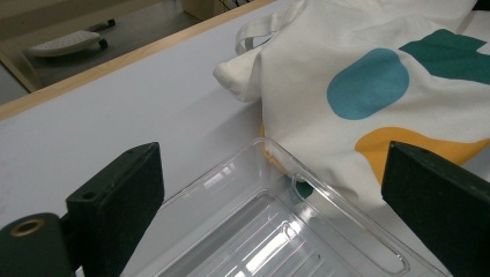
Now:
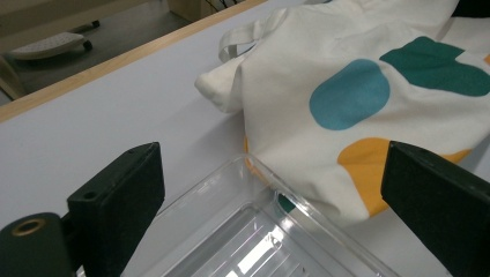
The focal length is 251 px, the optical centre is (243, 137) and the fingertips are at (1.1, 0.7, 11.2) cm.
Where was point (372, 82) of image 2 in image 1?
[391, 72]
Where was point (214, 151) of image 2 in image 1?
[230, 140]
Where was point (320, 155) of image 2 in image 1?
[338, 143]
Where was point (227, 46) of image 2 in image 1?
[243, 39]
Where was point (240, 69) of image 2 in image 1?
[260, 57]
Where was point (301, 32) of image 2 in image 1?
[320, 22]
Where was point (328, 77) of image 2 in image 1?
[347, 66]
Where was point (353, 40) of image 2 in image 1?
[371, 32]
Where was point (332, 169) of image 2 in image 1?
[350, 155]
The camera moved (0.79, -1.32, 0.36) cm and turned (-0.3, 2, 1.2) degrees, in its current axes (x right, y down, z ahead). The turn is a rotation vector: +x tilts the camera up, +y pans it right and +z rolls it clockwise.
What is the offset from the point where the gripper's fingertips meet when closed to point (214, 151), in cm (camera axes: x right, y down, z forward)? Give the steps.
Same point in image 1: (230, 140)
Lens distortion: small
With the camera's turn undone = (230, 140) rotated by (0.3, -2, -1.2) degrees = (221, 139)
Disparity in y = 139 - 151 = -12 px
Pixels from centre = 139 - 137 = 2 px
Depth = (focal length * move down - pixels from centre * move ahead) / disparity = (251 * (-1.32) - 2 * 0.36) / (-12) = (-331.32 - 0.72) / (-12) = -332.04 / (-12) = 27.7 cm
Right of the camera = (x - centre x) * depth / focal length = (214 - 243) * 27.7 / 251 = -3.2 cm
Down from the camera = (y - centre y) * depth / focal length = (151 - 137) * 27.7 / 251 = 1.5 cm
From the fingertips = (right, down, depth) - fingertips = (-3.2, 1.5, 27.7) - (1.1, 0.7, 11.2) = (-4.3, 0.8, 16.5) cm
Is that point where the fingertips would close? no
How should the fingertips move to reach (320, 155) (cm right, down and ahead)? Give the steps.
Same point in image 1: (338, 143)
Lens distortion: small
With the camera's turn undone = (338, 143) rotated by (0.3, -2, -1.2) degrees = (328, 140)
Disparity in y = 140 - 155 = -15 px
Pixels from centre = 140 - 137 = 3 px
Depth = (focal length * move down - pixels from centre * move ahead) / disparity = (251 * (-1.32) - 3 * 0.36) / (-15) = (-331.32 - 1.08) / (-15) = -332.4 / (-15) = 22.2 cm
Right of the camera = (x - centre x) * depth / focal length = (320 - 243) * 22.2 / 251 = 6.8 cm
Down from the camera = (y - centre y) * depth / focal length = (155 - 137) * 22.2 / 251 = 1.6 cm
From the fingertips = (right, down, depth) - fingertips = (6.8, 1.6, 22.2) - (1.1, 0.7, 11.2) = (5.7, 0.9, 11.0) cm
Is that point where the fingertips would close? no
